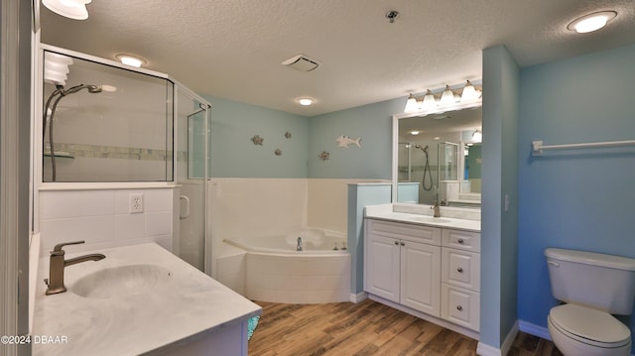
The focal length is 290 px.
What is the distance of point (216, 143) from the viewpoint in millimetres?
3459

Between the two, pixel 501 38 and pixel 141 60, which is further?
pixel 141 60

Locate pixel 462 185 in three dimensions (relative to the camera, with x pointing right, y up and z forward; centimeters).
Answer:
(143, -8, 281)

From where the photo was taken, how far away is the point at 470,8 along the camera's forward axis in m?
1.59

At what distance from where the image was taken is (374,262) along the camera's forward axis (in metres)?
2.89

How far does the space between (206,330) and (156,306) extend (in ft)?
0.79

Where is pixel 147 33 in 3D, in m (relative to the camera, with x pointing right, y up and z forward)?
(-1.14, 0.97, 1.91)

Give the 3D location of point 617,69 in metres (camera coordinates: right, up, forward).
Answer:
(2.15, 0.78, 2.05)

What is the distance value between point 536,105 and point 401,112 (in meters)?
1.28

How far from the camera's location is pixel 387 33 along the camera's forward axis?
6.14 feet

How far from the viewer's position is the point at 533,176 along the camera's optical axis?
237 centimetres

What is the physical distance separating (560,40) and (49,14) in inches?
127

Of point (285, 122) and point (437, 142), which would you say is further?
point (285, 122)

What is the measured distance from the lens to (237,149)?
3.65m

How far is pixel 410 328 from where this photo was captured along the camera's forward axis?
7.96ft

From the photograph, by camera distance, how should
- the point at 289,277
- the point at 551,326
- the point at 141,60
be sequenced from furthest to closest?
1. the point at 289,277
2. the point at 141,60
3. the point at 551,326

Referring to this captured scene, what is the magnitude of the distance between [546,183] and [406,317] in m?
1.64

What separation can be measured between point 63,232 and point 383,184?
8.85 feet

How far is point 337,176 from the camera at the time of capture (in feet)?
13.2

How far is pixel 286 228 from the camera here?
4.08 meters

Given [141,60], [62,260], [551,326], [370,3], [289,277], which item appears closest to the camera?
[62,260]

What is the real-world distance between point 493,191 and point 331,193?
2322 millimetres

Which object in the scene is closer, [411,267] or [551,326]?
[551,326]
